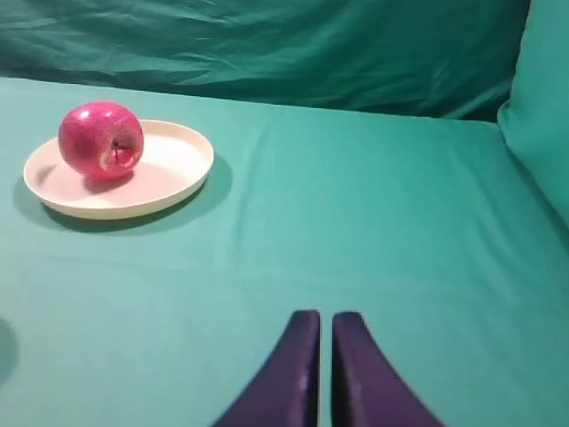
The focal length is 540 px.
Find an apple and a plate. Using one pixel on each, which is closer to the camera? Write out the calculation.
Apple: at (102, 141), depth: about 52.1 cm
Plate: at (176, 163), depth: about 60.4 cm
Depths: 52.1 < 60.4
Closer: apple
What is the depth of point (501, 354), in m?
0.404
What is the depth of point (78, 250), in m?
0.480
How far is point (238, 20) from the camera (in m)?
0.737
